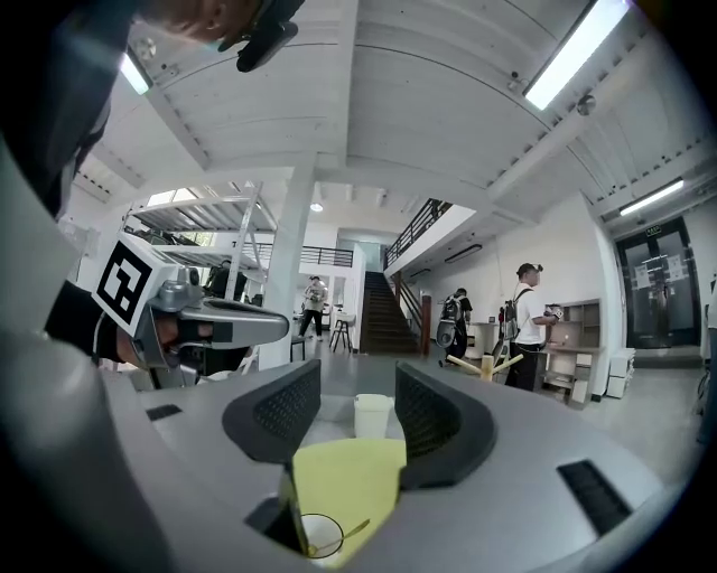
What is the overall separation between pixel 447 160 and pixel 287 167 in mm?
1870

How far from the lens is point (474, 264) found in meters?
3.665

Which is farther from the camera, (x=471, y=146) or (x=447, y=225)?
(x=447, y=225)

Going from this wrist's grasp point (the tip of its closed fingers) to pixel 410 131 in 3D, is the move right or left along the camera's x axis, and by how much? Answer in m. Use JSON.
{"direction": "right", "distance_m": 0.506}

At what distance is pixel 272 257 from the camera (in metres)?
1.424

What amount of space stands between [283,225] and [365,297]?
91.42 inches

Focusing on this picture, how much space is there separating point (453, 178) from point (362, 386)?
9.389 ft

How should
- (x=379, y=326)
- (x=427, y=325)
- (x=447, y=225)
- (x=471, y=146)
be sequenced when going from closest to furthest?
(x=471, y=146)
(x=447, y=225)
(x=427, y=325)
(x=379, y=326)

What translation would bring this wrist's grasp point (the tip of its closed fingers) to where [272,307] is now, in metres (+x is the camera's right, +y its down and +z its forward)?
(-0.752, 0.156, 1.239)

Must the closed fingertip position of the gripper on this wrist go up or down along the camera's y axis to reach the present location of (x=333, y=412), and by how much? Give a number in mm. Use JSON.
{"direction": "down", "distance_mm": 1083}

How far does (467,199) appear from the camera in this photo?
6.227ft

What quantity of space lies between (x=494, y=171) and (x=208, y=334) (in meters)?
2.738

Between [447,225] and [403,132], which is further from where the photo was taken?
[447,225]

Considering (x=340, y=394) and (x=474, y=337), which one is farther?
(x=474, y=337)

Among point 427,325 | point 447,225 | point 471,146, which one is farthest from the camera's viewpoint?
point 427,325

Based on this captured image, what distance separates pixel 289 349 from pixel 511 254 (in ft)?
13.028

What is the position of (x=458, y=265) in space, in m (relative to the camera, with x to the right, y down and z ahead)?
(2.669, -0.470, 4.233)

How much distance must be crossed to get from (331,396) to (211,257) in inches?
65.84

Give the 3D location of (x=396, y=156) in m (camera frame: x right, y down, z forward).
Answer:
(0.407, -1.484, 1.679)

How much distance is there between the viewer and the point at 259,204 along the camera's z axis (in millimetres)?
1168

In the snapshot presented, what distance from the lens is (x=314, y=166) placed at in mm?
1656

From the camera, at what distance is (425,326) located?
138.98 inches

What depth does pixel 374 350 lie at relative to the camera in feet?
11.374

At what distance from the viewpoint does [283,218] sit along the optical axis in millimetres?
1503

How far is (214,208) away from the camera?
113.1 centimetres

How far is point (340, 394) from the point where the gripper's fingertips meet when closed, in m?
1.823

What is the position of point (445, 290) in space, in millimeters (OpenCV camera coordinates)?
(2541, 226, 4786)
